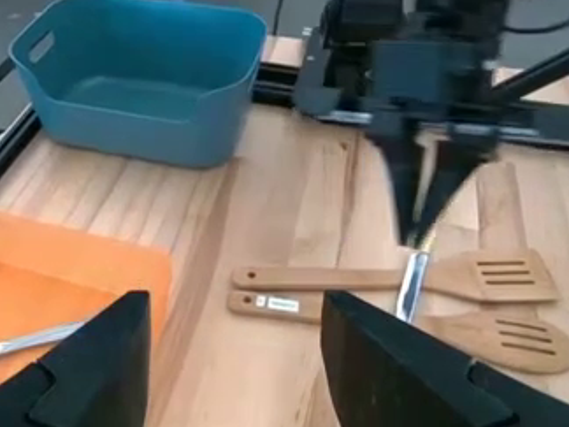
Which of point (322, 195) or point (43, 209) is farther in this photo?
point (322, 195)

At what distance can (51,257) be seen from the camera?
0.509 m

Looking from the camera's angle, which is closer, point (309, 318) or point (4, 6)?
point (309, 318)

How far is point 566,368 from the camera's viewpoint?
52.4 cm

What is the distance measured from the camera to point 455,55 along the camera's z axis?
1.065ft

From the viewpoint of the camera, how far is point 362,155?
2.331 feet

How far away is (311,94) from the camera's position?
15.98 inches

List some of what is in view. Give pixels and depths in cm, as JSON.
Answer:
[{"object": "thin silver utensil", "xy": [411, 282], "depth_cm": 57.0}]

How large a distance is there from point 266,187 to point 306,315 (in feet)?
0.590

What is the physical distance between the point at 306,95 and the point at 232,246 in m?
0.219

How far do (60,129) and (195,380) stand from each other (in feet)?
1.147

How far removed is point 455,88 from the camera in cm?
34.2

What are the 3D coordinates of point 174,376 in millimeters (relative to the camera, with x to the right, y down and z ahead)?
(-93, 138, 469)

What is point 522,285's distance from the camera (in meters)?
0.587

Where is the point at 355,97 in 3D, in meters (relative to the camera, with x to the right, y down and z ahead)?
(0.046, -0.079, 0.403)

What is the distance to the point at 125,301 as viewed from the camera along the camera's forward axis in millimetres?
96

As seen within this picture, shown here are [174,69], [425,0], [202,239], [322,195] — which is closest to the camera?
[425,0]
